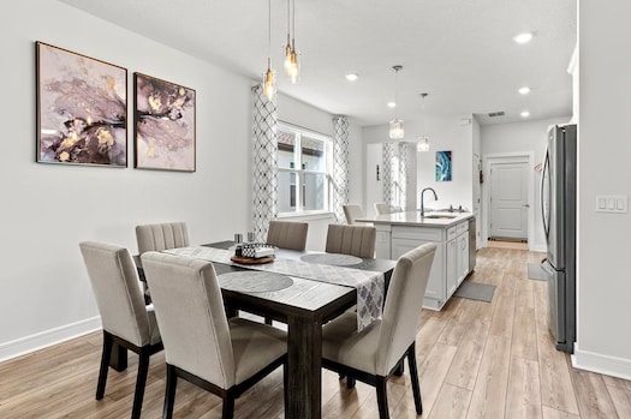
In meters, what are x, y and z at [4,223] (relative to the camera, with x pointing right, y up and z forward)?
(-2.17, -0.09, 2.57)

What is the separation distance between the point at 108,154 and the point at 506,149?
683cm

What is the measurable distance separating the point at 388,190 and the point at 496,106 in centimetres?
247

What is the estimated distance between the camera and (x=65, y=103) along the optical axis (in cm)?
276

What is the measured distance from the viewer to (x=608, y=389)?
200cm

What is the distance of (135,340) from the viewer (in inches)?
73.7

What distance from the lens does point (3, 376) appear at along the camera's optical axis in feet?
7.84

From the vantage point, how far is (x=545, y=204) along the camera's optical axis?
9.14ft

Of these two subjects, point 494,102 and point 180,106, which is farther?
point 494,102

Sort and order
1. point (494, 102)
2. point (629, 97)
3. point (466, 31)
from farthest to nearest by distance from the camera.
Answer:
point (494, 102)
point (466, 31)
point (629, 97)

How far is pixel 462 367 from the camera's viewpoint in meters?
2.31

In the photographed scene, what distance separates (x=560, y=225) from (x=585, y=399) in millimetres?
1162

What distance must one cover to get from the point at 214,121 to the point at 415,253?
10.5ft

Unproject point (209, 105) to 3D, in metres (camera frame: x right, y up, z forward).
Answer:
(-1.18, 1.19, 3.93)

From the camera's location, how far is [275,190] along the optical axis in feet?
15.2

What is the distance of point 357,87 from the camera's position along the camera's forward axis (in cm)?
458

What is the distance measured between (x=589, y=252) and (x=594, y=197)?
0.37 meters

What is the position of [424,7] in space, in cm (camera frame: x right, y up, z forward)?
(85, 156, 254)

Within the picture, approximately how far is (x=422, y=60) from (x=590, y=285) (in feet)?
8.57

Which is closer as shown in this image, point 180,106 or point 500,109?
point 180,106

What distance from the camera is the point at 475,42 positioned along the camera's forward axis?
311 centimetres

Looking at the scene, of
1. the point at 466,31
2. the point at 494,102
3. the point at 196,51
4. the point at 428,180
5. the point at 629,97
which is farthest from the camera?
the point at 428,180

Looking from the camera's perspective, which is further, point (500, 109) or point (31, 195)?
point (500, 109)
